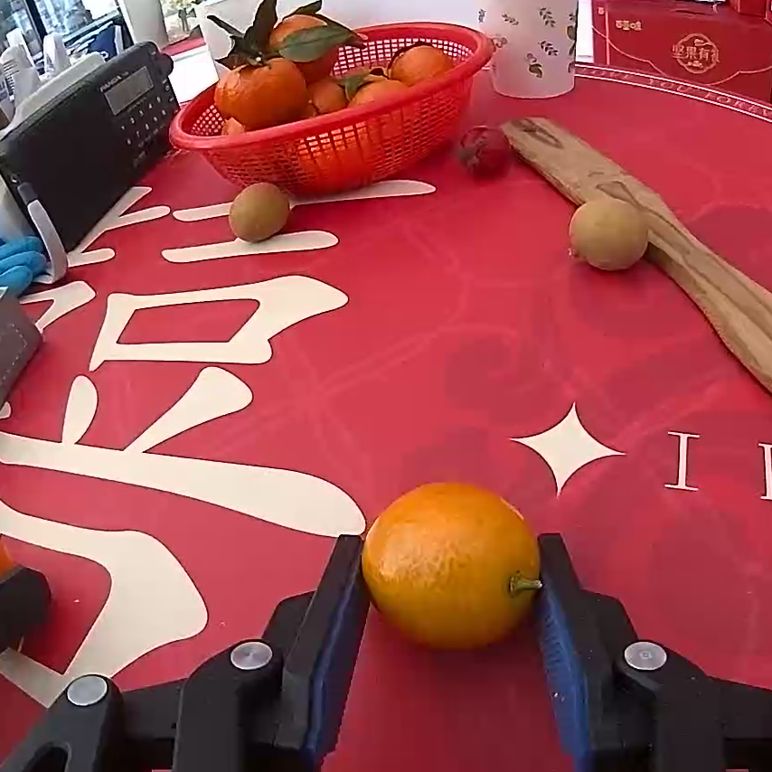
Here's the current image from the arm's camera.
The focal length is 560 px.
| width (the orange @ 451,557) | 3.4 cm. |
